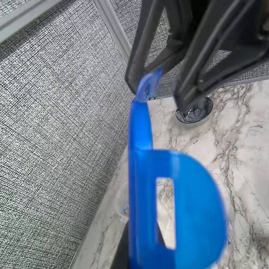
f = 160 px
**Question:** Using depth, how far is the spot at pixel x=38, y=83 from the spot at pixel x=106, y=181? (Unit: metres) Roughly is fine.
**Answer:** 0.36 m

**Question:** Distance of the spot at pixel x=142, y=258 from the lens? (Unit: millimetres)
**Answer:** 59 mm

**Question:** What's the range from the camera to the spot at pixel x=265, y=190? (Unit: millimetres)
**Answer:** 326 mm

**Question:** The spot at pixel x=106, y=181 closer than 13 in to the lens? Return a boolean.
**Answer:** false

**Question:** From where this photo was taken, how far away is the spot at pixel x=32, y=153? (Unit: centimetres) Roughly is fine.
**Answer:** 41 cm

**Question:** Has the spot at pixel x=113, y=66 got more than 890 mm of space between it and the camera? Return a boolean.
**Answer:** false

